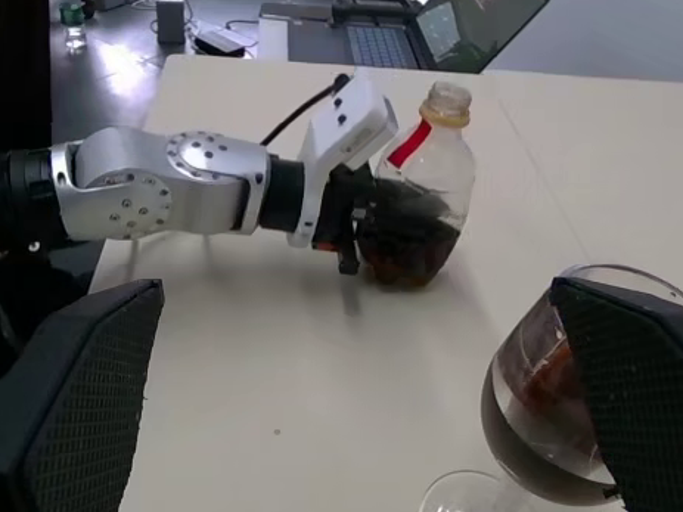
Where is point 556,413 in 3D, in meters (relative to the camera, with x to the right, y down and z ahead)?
(0.072, 0.053, 0.202)

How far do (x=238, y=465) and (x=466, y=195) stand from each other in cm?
22.3

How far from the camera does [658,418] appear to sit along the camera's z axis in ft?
0.258

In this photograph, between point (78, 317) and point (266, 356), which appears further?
point (266, 356)

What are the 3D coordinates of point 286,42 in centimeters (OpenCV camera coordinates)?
(-9.2, -36.1, 96.7)

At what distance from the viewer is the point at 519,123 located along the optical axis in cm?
64.7

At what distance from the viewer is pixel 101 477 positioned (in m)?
0.072

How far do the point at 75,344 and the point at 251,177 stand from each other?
0.955ft

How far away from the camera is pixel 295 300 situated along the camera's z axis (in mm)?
418

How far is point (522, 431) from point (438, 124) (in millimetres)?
205

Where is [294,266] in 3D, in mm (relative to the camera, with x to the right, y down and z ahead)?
(-36, 8, 439)

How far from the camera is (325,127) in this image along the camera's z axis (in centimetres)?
35.9

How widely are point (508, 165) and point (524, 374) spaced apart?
1.331 ft

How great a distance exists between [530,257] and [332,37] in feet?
2.139

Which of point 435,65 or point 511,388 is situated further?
point 435,65

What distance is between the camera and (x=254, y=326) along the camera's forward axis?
0.395 metres

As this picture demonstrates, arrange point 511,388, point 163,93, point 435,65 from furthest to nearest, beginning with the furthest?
point 435,65, point 163,93, point 511,388

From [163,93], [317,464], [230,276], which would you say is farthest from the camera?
[163,93]

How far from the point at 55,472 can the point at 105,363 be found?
1.7cm

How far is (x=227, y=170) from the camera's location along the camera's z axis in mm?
348

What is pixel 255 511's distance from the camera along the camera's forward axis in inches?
12.15

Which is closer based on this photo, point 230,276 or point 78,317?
point 78,317

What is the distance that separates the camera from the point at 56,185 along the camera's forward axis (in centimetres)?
31.7
